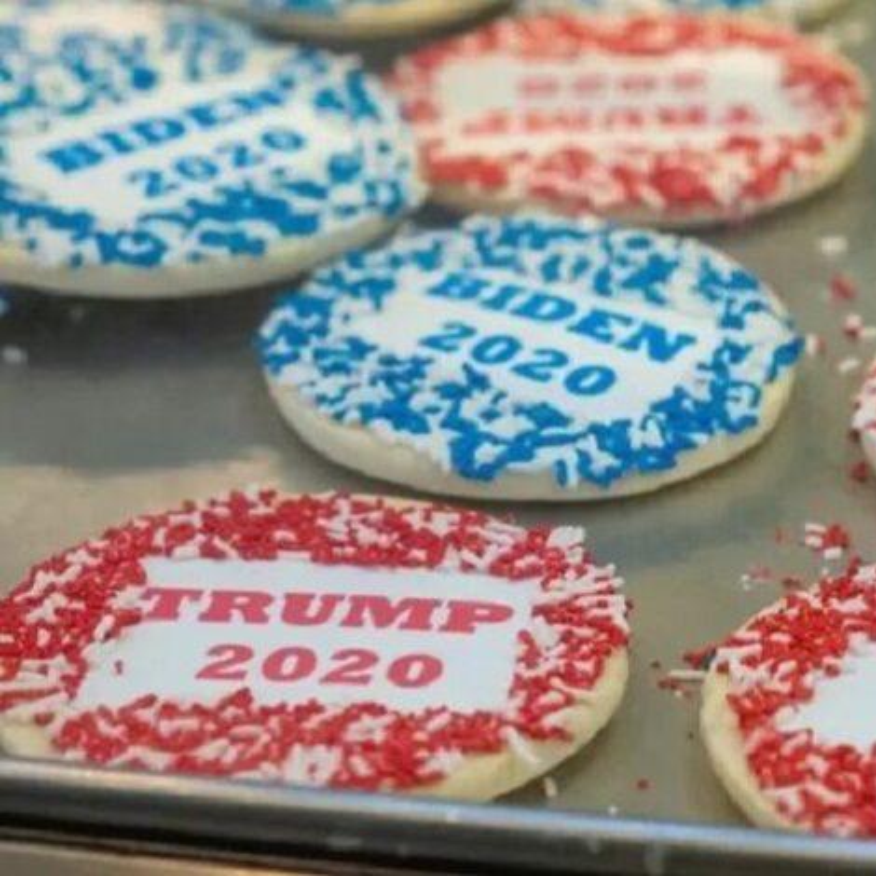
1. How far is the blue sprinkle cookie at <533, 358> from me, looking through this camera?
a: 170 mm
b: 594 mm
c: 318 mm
b: 594 mm
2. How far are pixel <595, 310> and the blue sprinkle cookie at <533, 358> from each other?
19 mm
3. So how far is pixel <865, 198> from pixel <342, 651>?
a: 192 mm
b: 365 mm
a: 192 mm
